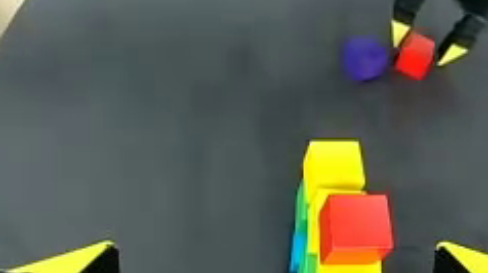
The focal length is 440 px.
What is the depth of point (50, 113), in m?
0.347
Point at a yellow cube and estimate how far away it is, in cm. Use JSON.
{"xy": [331, 165], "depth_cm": 25.4}
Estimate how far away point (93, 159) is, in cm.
32.8
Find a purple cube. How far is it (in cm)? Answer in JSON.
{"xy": [363, 52], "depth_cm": 39.8}
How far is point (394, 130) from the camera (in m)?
0.382
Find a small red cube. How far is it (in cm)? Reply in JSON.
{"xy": [417, 50], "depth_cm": 40.9}
